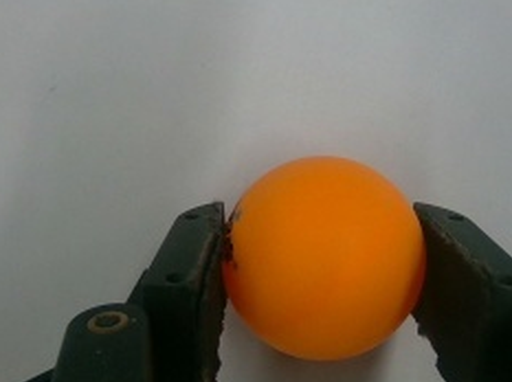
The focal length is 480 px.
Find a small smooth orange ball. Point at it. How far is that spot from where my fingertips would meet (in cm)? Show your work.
Where the fingertips would meet: at (317, 242), depth ≈ 11.4 cm
Small smooth orange ball: at (324, 266), depth ≈ 7.0 cm
Forward = object depth - fingertip depth = 7.0 - 11.4 = -4.4 cm
Right of the fingertips ≈ -0.3 cm
Down from the fingertips ≈ 0.1 cm
Distance = √(forward² + right² + down²) = √((-4.4)² + (-0.3)² + 0.1²) = 4.4 cm
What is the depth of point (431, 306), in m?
0.085
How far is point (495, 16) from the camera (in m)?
0.123
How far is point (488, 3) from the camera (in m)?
0.123
